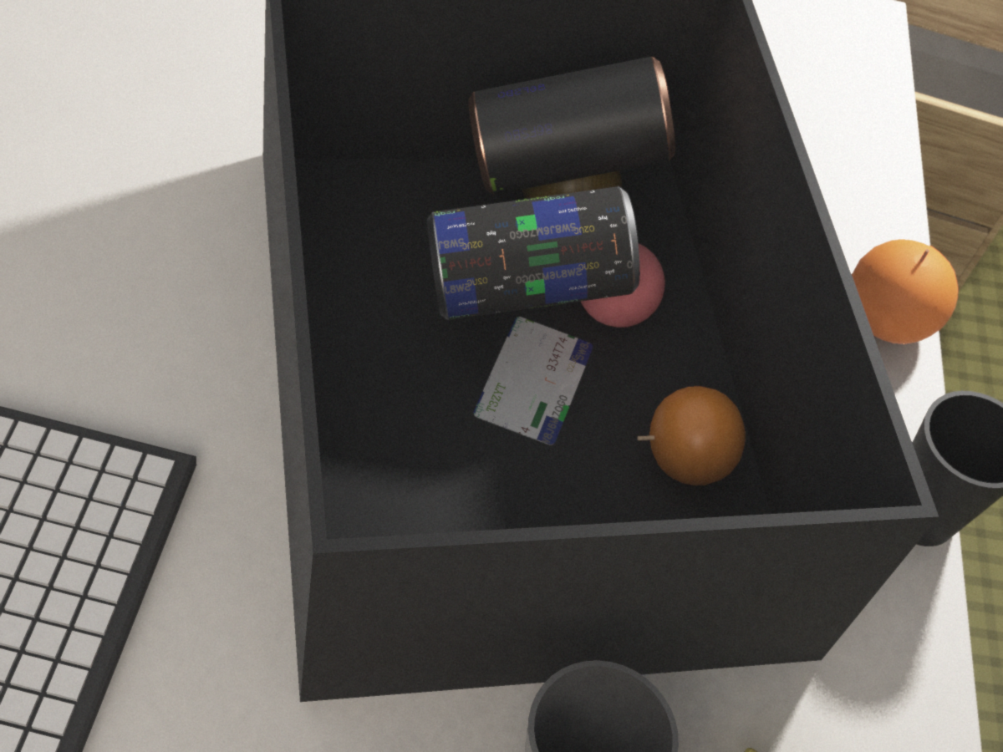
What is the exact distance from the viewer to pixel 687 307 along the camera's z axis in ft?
3.12

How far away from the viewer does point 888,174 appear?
105.9cm

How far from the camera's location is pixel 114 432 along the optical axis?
0.83 meters

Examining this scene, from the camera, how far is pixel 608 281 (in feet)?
2.75

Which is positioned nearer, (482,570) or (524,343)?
(482,570)

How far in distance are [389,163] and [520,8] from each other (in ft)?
0.51

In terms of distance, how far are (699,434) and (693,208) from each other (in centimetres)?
22.0

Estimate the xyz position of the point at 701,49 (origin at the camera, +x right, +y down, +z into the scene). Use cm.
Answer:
(13.4, -21.9, 94.4)

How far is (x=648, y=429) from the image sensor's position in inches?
34.95

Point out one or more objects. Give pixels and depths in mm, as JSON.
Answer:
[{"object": "card", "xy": [533, 380], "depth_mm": 895}]

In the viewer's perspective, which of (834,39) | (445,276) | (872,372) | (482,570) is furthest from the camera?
(834,39)

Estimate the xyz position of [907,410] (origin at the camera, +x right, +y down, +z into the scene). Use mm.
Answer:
(269, 23, 931)

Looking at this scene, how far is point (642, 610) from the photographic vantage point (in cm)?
72.0

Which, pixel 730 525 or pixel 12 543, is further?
pixel 12 543

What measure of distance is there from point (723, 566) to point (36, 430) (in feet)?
1.30

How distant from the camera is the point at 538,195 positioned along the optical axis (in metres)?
0.93

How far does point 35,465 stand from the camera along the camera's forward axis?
79.3 cm

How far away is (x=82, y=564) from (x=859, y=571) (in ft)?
1.35
